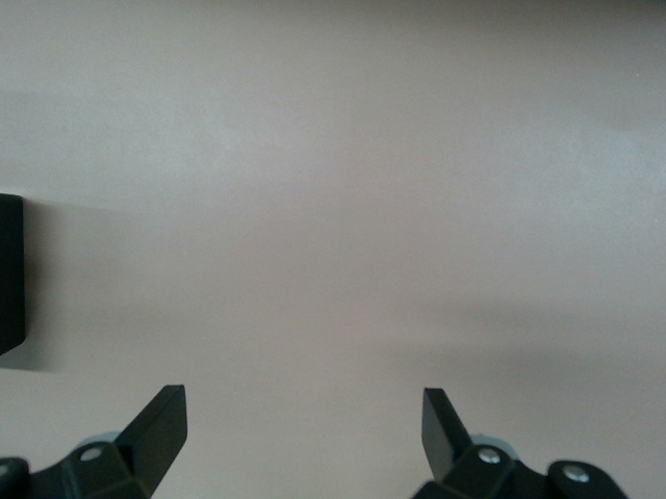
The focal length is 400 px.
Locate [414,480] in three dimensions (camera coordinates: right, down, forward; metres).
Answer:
(0.118, 0.344, 0.599)

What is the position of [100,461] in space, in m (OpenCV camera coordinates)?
(-0.061, 0.055, 0.104)

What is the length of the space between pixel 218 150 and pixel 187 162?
0.046m

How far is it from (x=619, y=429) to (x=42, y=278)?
869 mm

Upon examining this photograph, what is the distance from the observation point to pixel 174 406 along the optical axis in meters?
0.139

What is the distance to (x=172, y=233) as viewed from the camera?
0.570 metres

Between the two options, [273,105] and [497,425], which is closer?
[273,105]

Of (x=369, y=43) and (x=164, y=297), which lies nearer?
(x=369, y=43)

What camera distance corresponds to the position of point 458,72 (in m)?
0.529

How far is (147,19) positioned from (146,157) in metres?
0.184

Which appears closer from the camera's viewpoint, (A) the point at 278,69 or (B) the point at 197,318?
(A) the point at 278,69

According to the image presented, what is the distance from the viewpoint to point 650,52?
1.696ft

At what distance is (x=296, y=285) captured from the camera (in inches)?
22.47

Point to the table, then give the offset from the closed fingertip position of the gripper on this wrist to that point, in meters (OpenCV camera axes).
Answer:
(302, 415), offset (-0.039, 0.183, 0.430)

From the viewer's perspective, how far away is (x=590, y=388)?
0.572 meters

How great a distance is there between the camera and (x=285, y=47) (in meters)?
0.534

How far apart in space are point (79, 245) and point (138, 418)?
1.814 ft

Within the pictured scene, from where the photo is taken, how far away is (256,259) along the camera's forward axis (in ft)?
1.866
